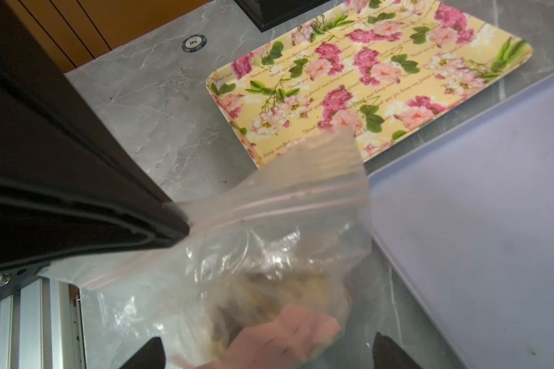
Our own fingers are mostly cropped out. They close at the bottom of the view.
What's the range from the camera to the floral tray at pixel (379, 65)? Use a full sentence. In this image, the depth of the floral tray is roughly 28.0cm.
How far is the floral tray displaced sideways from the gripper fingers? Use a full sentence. The horizontal offset in the image from the tool tip to the floral tray is 12.4cm right.
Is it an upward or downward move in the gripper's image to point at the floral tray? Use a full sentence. In the gripper's camera frame, the direction toward the floral tray is up.
